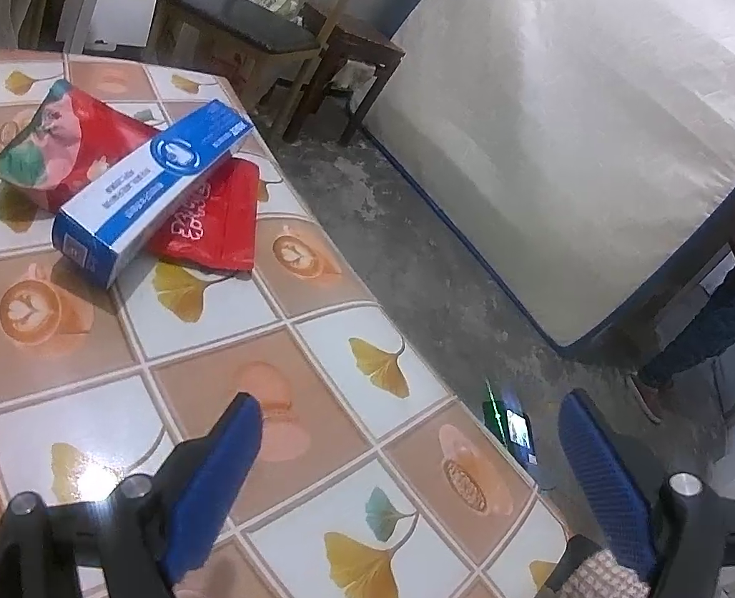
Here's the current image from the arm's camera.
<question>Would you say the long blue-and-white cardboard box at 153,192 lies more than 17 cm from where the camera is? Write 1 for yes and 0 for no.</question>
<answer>1</answer>
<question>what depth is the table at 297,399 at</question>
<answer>Approx. 24.9 cm</answer>
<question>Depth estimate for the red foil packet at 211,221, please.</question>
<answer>Approx. 30.6 cm</answer>
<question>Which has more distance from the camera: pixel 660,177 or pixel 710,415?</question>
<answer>Pixel 710,415</answer>
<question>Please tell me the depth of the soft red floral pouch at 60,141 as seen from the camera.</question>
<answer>Approx. 23.3 cm</answer>
